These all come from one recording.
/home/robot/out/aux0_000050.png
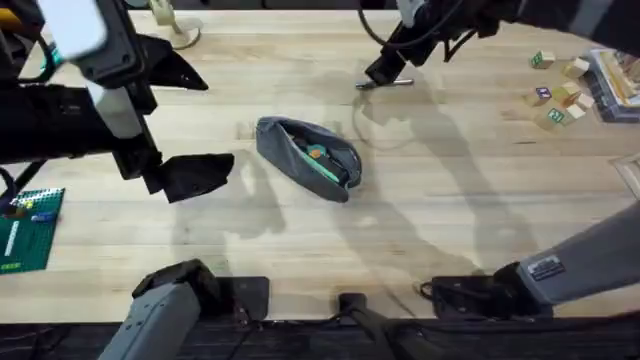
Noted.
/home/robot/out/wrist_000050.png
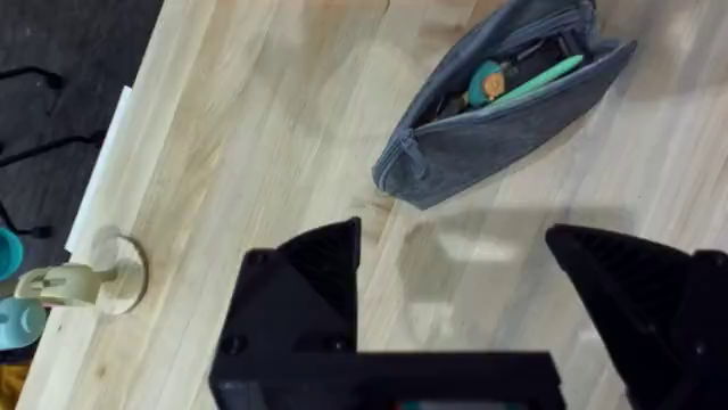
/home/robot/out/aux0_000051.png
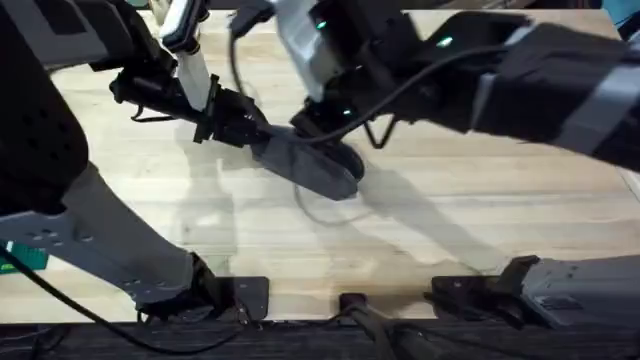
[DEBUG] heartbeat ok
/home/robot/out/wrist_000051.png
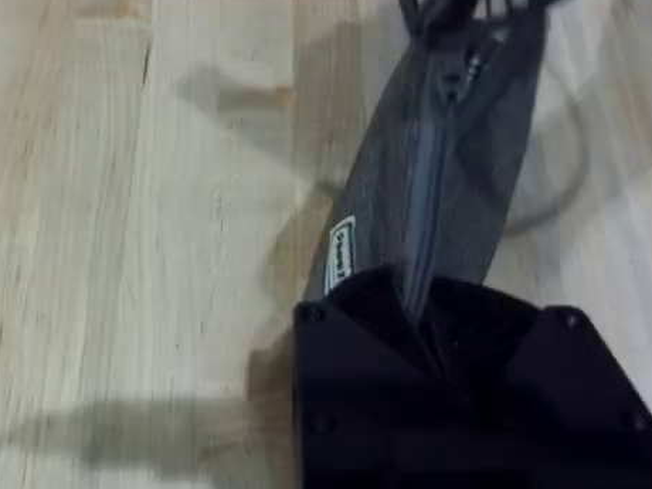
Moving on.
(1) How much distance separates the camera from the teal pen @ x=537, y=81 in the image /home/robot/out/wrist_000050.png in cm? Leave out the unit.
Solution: 36.2
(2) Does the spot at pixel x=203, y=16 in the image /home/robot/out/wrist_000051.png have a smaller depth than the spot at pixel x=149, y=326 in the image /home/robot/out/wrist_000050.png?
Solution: Yes.
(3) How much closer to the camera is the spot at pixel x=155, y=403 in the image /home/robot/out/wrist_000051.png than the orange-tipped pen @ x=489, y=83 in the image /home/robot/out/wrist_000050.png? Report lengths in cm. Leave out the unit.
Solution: 12.5
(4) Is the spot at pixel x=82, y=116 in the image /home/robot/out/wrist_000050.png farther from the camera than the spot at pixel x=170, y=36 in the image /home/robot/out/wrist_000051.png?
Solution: Yes.
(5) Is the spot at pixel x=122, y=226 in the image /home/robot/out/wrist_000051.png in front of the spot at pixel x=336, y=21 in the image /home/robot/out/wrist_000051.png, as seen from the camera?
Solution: Yes.
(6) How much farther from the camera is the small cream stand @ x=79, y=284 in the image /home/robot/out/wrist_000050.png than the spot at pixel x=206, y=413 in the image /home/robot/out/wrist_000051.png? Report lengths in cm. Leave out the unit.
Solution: 19.7
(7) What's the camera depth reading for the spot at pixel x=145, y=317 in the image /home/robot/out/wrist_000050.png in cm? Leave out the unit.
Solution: 53.0
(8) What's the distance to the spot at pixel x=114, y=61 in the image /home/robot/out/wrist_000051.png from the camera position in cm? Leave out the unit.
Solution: 30.9
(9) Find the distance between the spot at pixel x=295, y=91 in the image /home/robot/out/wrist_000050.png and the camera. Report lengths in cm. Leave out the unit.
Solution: 48.3
